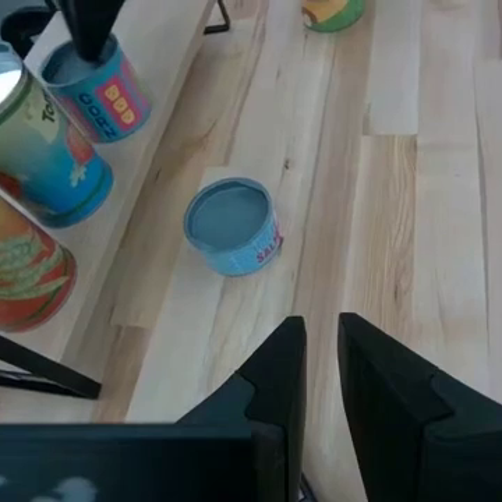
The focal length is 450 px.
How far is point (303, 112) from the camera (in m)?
0.404
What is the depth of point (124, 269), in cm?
35.8
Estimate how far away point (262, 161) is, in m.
0.385
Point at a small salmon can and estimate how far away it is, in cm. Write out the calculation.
Location: (232, 229)
Edge pixels: (216, 181), (247, 274)
Size in the image = √((247 − 216)² + (274 − 181)²) = 98 px
Real size ≈ 7.3 cm
Depth = focal length × real size / size in the image = 450 × 7.3 / 98 = 33.5 cm
